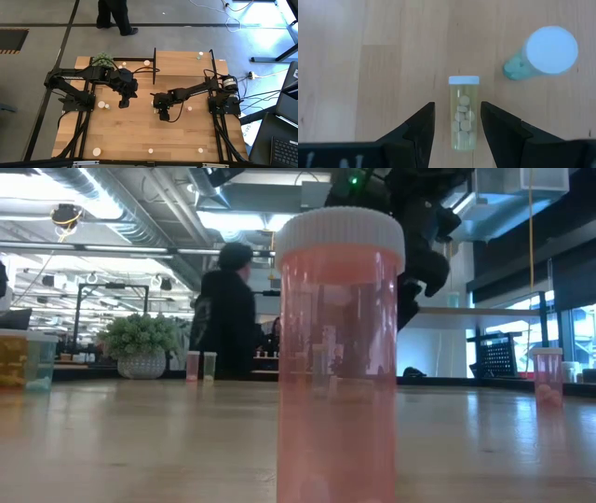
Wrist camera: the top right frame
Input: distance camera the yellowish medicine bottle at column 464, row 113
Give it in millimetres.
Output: 142 mm.
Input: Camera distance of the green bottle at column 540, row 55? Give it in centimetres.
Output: 8.1 cm.
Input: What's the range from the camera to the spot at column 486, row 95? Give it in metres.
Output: 0.141 m.
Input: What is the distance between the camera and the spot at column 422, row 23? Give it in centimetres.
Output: 15.5 cm.
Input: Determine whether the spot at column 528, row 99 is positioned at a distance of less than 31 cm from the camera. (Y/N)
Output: Y.
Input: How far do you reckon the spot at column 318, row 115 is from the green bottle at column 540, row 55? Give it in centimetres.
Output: 21.7 cm.
